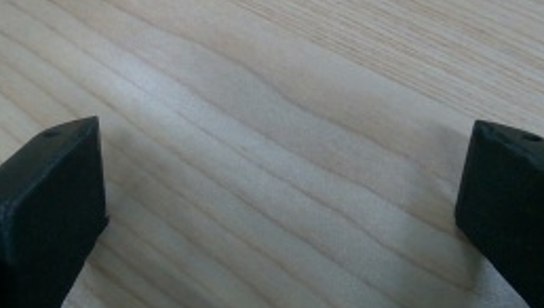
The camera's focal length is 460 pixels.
I'd like to know the distance between the point at (479,15) and the point at (140,294). Give it in millimeters. Just the number.
Answer: 119
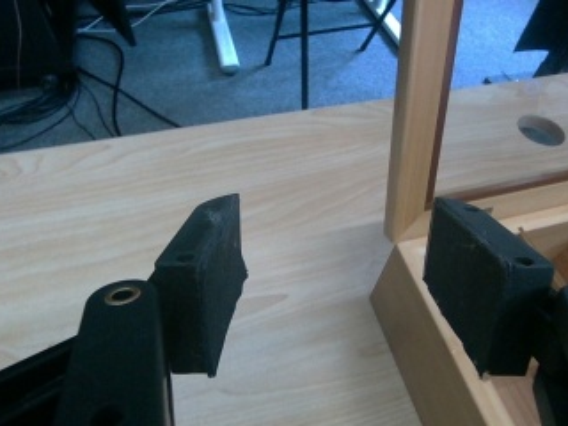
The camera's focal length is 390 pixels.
I'd like to know the distance between the point at (66,107) and the point at (494,396). Give it in millimeters. Just the number.
Answer: 1457
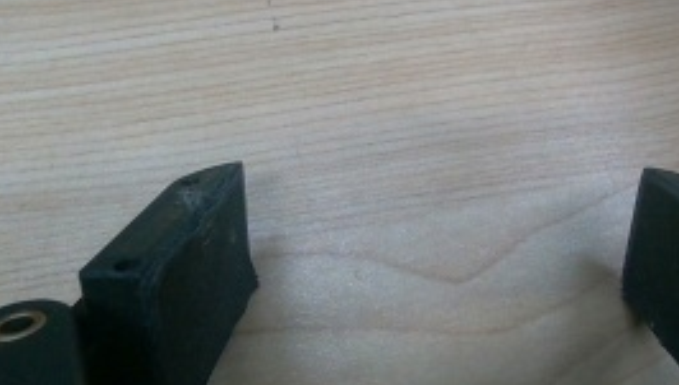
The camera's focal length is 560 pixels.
I'd like to know the distance between the point at (427,325) and the point at (422,279). Give it in millimeters. Just the number.
Answer: 9
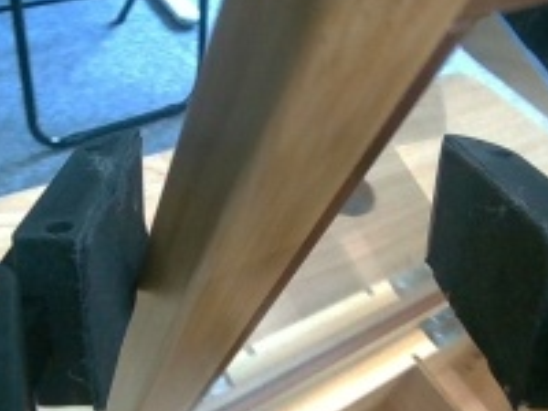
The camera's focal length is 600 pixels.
I'd like to know the distance between the point at (486,395) and the point at (141,26). Give it in millimeters. Just the number.
Answer: 1425
